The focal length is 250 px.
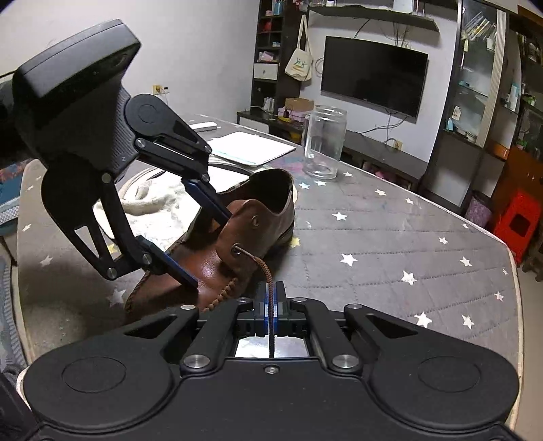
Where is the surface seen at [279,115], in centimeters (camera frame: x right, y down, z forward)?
(7.2, -115.2, 248.0)

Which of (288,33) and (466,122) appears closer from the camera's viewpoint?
(466,122)

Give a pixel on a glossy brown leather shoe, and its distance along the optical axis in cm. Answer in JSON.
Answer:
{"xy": [244, 244], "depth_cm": 21.8}

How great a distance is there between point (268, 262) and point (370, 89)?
232.5cm

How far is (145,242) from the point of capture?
0.163 metres

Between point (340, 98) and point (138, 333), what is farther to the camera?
point (340, 98)

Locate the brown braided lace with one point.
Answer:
[263,266]

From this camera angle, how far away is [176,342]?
66mm

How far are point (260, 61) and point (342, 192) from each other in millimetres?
2549

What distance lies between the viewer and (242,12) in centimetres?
190.2

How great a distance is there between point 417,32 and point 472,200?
1.498m

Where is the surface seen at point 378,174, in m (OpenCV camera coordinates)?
(0.827, -0.399, 1.821)

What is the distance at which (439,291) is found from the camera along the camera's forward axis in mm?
278

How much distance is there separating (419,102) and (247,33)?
6.062 ft

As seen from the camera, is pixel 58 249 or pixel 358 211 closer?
pixel 58 249

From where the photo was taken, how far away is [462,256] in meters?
0.333

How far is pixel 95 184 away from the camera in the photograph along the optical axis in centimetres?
14.1

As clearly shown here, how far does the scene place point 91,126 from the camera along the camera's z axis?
5.23 inches

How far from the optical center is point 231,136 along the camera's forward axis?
0.657m
